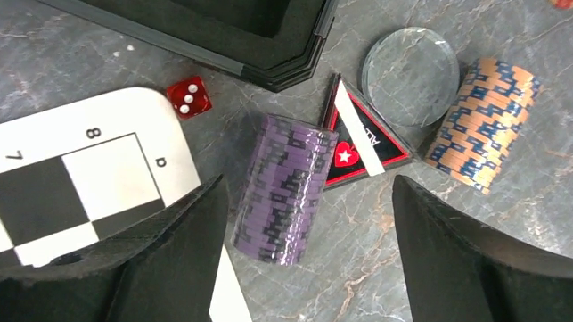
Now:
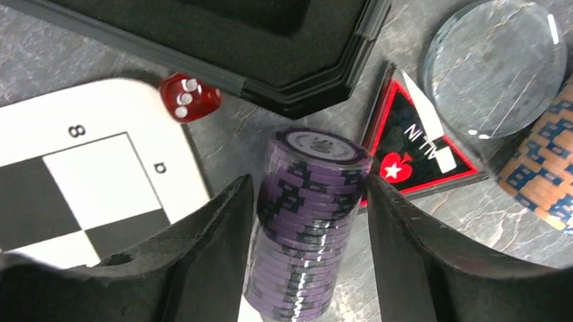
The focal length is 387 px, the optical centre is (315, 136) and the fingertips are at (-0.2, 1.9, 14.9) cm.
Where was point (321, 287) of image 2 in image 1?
[299, 233]
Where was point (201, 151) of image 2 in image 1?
[195, 147]
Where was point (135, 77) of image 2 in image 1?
[146, 86]
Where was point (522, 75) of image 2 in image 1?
[431, 82]
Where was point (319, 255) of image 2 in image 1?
[297, 202]
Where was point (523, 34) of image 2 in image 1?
[427, 52]
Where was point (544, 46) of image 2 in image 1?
[443, 61]
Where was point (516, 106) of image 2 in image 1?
[430, 104]
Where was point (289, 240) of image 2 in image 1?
[275, 187]
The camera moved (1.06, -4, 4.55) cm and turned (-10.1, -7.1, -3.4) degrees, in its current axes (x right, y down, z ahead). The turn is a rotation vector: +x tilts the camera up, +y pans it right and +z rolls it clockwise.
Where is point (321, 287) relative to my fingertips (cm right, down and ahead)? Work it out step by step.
Same point in image 1: (299, 233)
Lens distortion: small
Corrected for the turn = (299, 233) rotated by (10.1, 7.1, 3.4) degrees = (343, 163)
Shift in y = 163 - 287 = -124 px
Pixels from centre = 163 - 136 = 27 px
Depth = (focal length × move down - pixels from centre × move ahead) / shift = (387 × (-4) - 27 × 4.55) / (-124) = (-1548 - 122.85) / (-124) = -1670.85 / (-124) = 13.5 cm
Right of the camera = (x - centre x) × depth / focal length = (321 - 315) × 13.5 / 387 = 0.2 cm
Down from the camera = (y - centre y) × depth / focal length = (287 - 136) × 13.5 / 387 = 5.3 cm
Offset = (right, down, depth) - fingertips = (0.2, 5.3, 13.5) - (-0.2, 1.9, 14.9) = (0.4, 3.4, -1.4) cm
Between the fingers? maybe
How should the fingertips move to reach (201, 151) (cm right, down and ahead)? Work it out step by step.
Same point in image 1: (195, 147)
Lens distortion: small
Corrected for the turn = (195, 147) rotated by (10.1, 7.1, 3.4) degrees = (246, 73)
Shift in y = 73 - 151 = -78 px
Pixels from centre = 73 - 136 = -63 px
Depth = (focal length × move down - pixels from centre × move ahead) / shift = (387 × (-4) - (-63) × 4.55) / (-78) = (-1548 - (-286.65)) / (-78) = -1261.35 / (-78) = 16.2 cm
Right of the camera = (x - centre x) × depth / focal length = (201 - 315) × 16.2 / 387 = -4.8 cm
Down from the camera = (y - centre y) × depth / focal length = (151 - 136) × 16.2 / 387 = 0.6 cm
Offset = (right, down, depth) - fingertips = (-4.8, 0.6, 16.2) - (-0.2, 1.9, 14.9) = (-4.6, -1.3, 1.3) cm
Between the fingers? no
